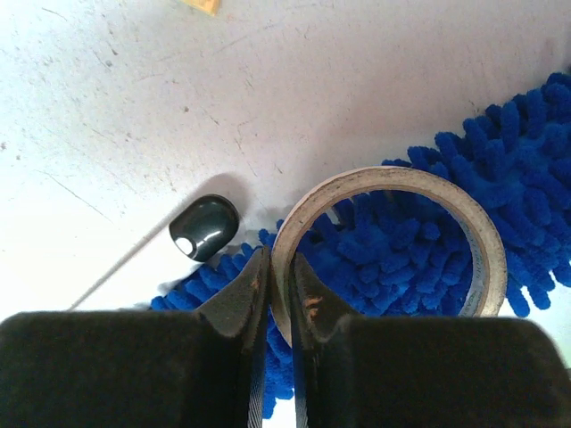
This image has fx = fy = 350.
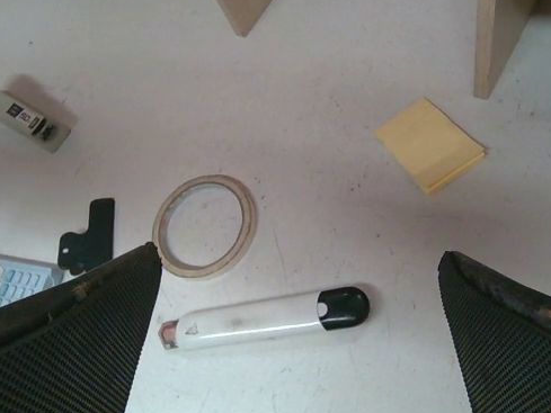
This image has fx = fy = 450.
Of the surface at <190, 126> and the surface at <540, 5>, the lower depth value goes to the surface at <540, 5>.
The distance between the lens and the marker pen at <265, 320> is 32 centimetres.
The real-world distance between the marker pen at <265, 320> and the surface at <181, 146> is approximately 20 centimetres.
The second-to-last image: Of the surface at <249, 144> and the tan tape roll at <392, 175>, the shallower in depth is the tan tape roll at <392, 175>.
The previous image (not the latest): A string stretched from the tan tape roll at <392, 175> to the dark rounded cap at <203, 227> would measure 10 centimetres.
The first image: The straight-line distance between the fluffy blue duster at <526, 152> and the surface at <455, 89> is 5 centimetres.
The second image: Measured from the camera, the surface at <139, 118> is 47 centimetres away.
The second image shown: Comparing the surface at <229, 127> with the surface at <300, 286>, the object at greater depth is the surface at <229, 127>.
